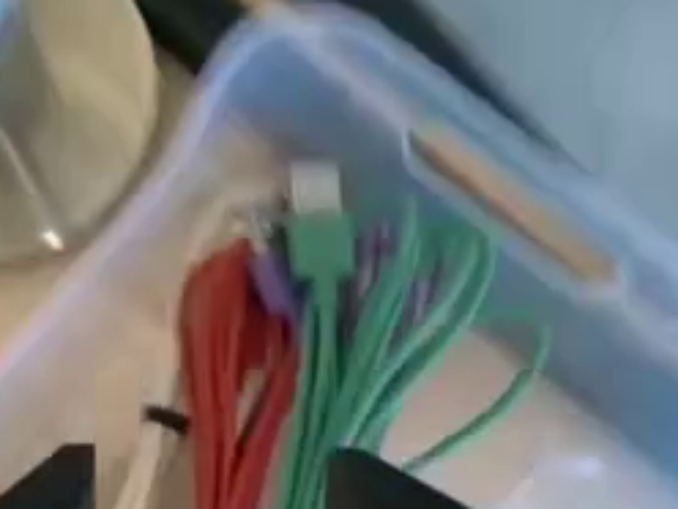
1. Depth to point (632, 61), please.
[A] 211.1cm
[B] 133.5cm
[B]
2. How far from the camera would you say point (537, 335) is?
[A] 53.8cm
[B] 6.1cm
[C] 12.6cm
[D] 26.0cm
[D]
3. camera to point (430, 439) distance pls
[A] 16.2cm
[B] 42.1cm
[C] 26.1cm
[C]
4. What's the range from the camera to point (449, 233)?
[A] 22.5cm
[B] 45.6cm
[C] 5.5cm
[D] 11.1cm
[A]
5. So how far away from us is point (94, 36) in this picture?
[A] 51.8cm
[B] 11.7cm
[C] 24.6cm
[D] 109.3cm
[C]
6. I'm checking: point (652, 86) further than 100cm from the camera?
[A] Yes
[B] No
[A]
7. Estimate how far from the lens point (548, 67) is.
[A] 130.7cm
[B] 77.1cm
[A]
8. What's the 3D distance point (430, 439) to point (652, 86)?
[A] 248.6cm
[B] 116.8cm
[B]
